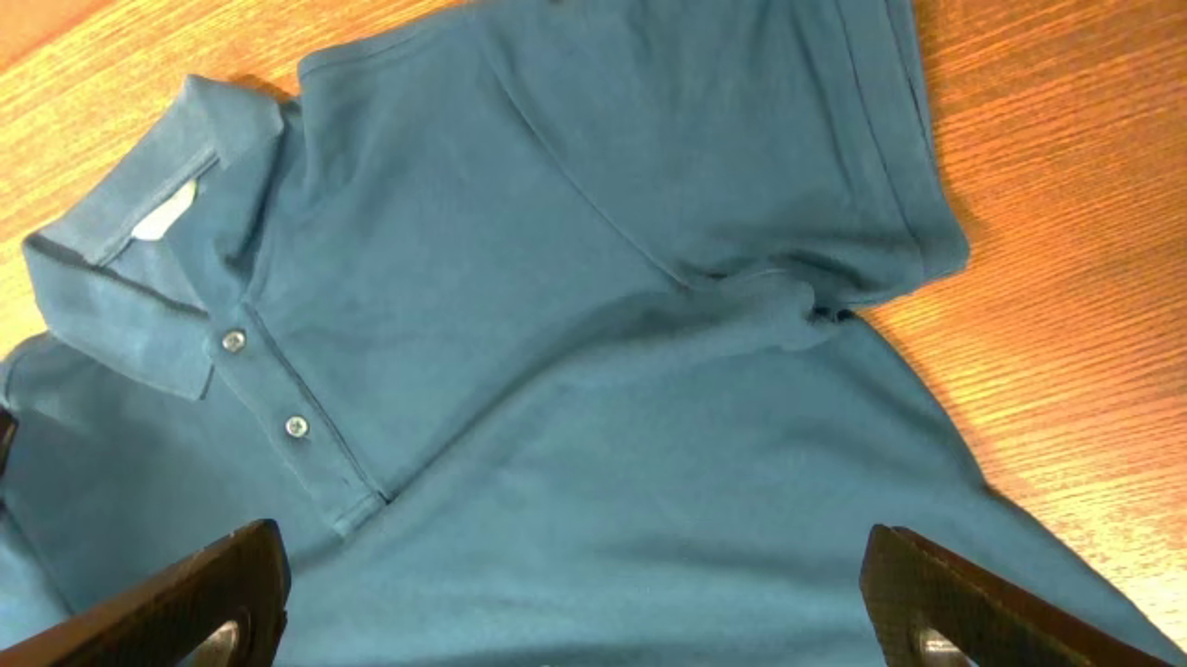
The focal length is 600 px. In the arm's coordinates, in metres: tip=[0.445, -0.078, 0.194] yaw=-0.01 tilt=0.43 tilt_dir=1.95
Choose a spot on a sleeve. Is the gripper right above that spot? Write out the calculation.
Sleeve: at (872, 167)
Spot straight below the gripper: (659, 391)
Gap right in the picture ≈ 0.094 m
Gap up in the picture ≈ 0.105 m
Picture right, in the arm's axes = (cos(yaw), sin(yaw)) = (cos(-0.01), sin(-0.01)) = (1.000, -0.010)
Picture up, in the arm's axes = (-sin(yaw), cos(yaw)) = (0.010, 1.000)
Move = gap right × picture right + gap up × picture up = 0.094 × (1.000, -0.010) + 0.105 × (0.010, 1.000) = (0.095, 0.104) m
Target = tip + move = (0.445, -0.078) + (0.095, 0.104) = (0.540, 0.026) m
Length of the move = √(0.095² + 0.104²) = 0.141 m
Lined up (within 0.02 m)? 0.141 ≥ 0.02, so no
